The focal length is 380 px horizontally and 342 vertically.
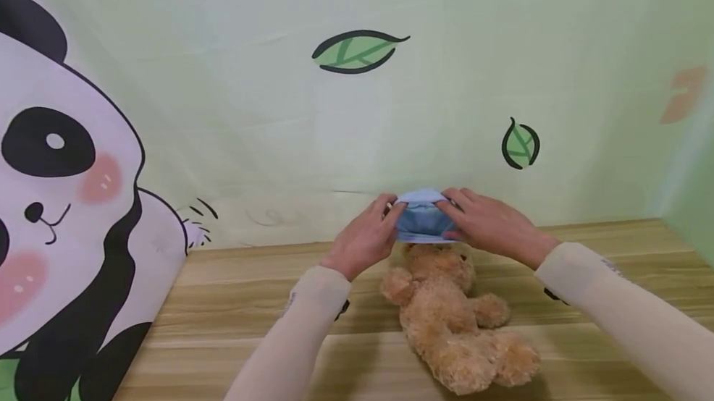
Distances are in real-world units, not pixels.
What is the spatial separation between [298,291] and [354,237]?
117mm

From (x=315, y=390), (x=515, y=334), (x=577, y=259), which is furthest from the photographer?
(x=315, y=390)

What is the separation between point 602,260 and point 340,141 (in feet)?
1.34

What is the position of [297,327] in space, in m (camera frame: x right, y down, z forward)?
(-0.067, 0.158, 0.428)

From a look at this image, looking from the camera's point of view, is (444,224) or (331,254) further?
(444,224)

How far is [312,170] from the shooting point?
0.68 m

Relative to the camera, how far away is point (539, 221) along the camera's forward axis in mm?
785

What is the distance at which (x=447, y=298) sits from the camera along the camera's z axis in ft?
1.95

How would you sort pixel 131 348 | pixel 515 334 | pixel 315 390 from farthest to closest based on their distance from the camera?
pixel 131 348
pixel 315 390
pixel 515 334

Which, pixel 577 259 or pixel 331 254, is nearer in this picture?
pixel 577 259

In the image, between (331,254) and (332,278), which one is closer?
(332,278)

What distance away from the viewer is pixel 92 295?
0.55 m

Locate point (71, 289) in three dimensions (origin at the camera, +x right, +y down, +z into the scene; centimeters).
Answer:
(-39.3, 13.6, 50.8)

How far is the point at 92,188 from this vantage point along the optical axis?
1.855 feet

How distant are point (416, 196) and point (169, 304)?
0.54m

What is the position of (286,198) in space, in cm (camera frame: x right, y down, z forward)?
(-13.9, -0.5, 72.9)

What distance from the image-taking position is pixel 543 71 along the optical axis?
561 mm

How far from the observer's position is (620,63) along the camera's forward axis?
55.2 centimetres

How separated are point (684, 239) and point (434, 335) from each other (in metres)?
0.54

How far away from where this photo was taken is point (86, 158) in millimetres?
545

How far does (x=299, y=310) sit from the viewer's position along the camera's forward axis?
17.73 inches

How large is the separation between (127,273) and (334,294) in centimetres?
39.3

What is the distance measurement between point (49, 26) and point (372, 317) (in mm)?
689
